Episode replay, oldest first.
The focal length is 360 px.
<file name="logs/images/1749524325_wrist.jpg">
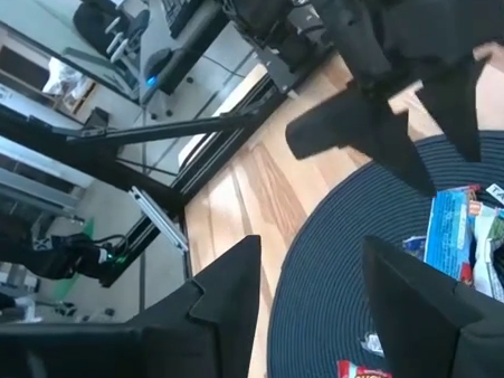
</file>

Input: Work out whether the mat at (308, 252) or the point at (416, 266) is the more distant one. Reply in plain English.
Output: I think the mat at (308, 252).
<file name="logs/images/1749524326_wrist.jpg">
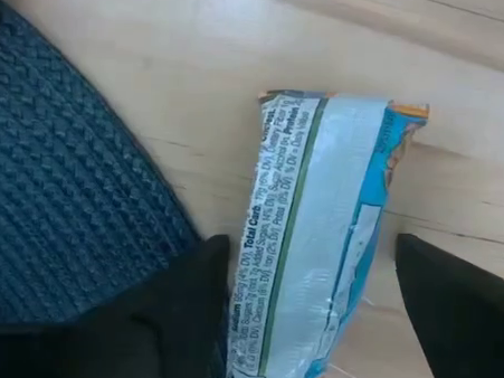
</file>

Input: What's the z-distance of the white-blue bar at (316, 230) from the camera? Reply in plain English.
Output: The white-blue bar at (316, 230) sits about 8.5 cm away.
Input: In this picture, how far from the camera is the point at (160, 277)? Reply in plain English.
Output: Roughly 7.8 cm from the viewpoint.
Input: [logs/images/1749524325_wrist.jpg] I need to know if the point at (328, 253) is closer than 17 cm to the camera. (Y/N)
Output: N
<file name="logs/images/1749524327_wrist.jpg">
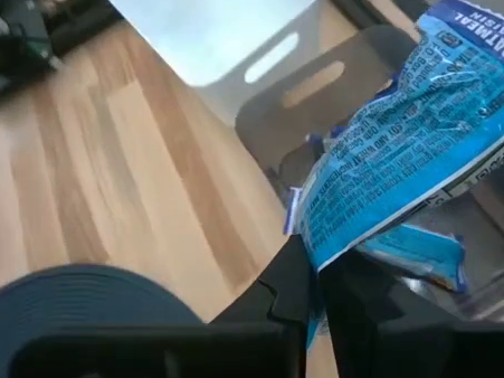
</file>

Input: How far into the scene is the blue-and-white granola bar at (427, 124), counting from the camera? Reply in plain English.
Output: 8.0 cm, roughly.
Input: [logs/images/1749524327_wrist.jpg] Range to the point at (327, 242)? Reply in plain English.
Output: The depth is 8.7 cm.
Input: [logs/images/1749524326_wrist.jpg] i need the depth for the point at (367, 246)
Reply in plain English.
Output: The point at (367, 246) sits about 8.6 cm away.
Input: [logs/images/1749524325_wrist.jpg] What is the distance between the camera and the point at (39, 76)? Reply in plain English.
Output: The point at (39, 76) sits about 394.1 cm away.
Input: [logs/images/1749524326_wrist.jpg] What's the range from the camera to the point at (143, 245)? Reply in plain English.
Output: The point at (143, 245) sits about 11.2 cm away.
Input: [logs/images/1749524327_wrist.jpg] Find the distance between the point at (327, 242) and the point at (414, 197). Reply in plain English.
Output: That's roughly 2.3 cm.
